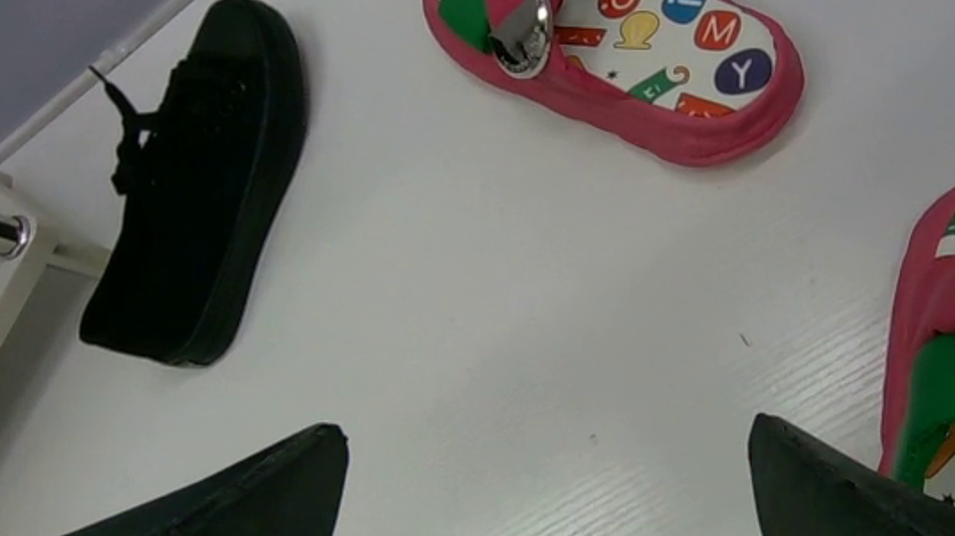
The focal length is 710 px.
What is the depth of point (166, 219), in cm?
42.1
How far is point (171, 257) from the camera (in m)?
0.422
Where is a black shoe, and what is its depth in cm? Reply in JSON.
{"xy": [207, 162], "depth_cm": 43.3}
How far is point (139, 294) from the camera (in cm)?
41.7
